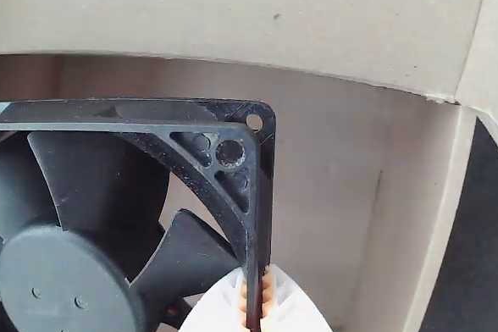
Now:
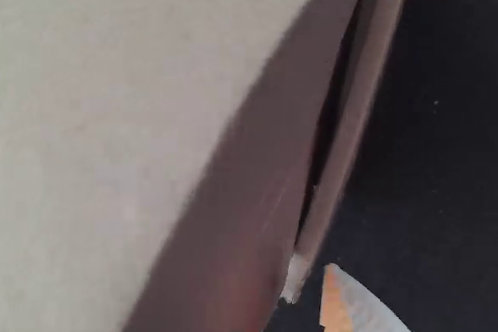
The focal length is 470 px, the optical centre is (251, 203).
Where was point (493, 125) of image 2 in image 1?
[474, 256]
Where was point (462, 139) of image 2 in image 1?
[448, 272]
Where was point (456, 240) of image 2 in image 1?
out of view
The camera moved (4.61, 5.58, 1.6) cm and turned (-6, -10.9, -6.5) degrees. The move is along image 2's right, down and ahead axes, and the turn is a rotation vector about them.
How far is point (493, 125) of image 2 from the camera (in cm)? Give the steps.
Same point in image 1: (474, 256)
Lens distortion: too large to triangulate
Depth ≈ 17.8 cm
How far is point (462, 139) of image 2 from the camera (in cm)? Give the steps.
Same point in image 1: (448, 272)
Lens distortion: too large to triangulate
Depth ≈ 18.5 cm
